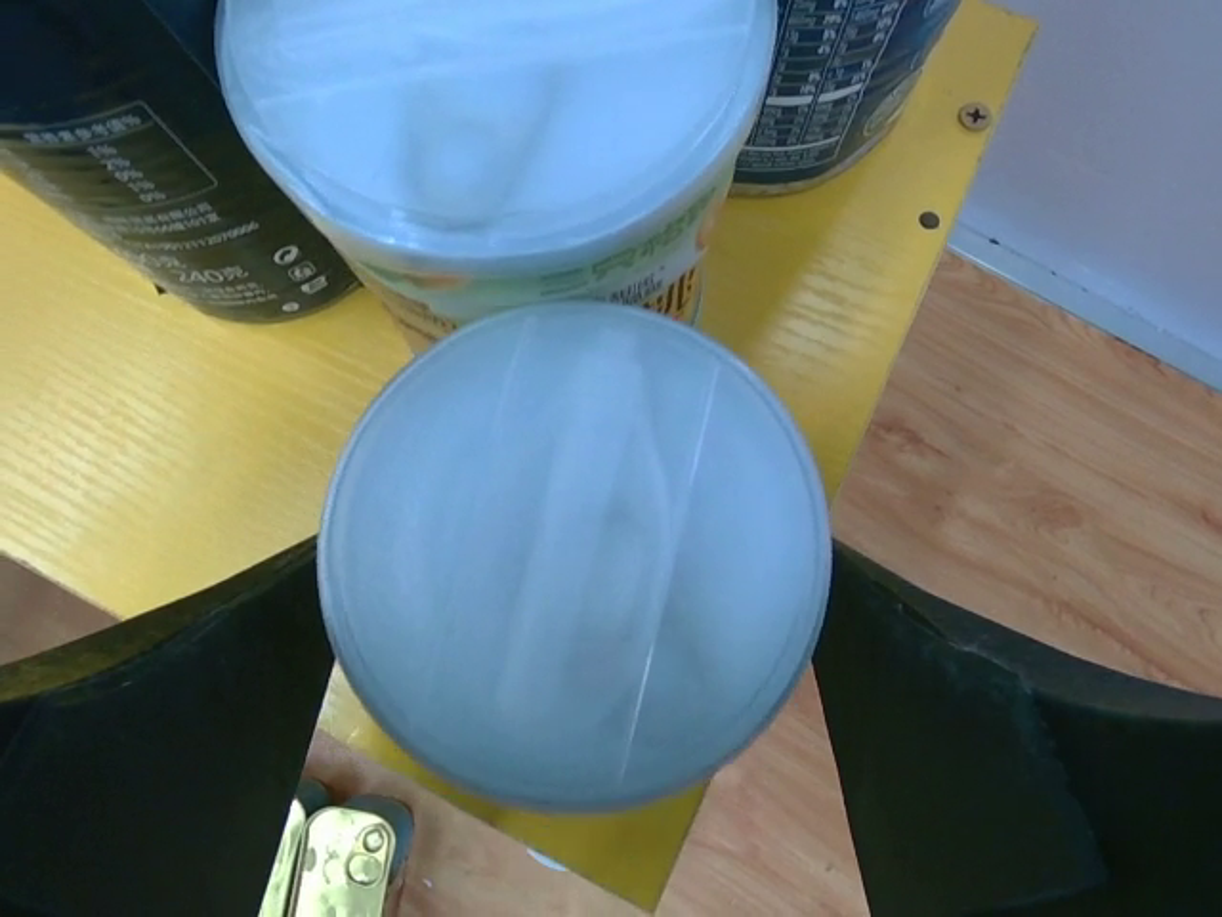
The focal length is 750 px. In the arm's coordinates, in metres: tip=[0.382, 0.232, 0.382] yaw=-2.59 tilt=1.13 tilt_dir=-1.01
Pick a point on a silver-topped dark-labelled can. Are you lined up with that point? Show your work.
Silver-topped dark-labelled can: at (850, 56)
Spot straight below the gripper: (573, 550)
Offset right in the image ≈ 0.050 m
Offset up in the image ≈ 0.083 m
Image right, in the arm's axes = (cos(yaw), sin(yaw)) = (cos(-2.59), sin(-2.59)) = (-0.852, -0.524)
Image up, in the arm's axes = (-sin(yaw), cos(yaw)) = (0.524, -0.852)
Move = offset right · image right + offset up · image up = 0.050 · (-0.852, -0.524) + 0.083 · (0.524, -0.852) = (0.001, -0.097) m
Goal = tip + move = (0.382, 0.232) + (0.001, -0.097) = (0.383, 0.135) m
Distance to move = √(0.001² + (-0.097)²) = 0.097 m
Lined up (within 0.02 m)? 0.097 ≥ 0.02, so no
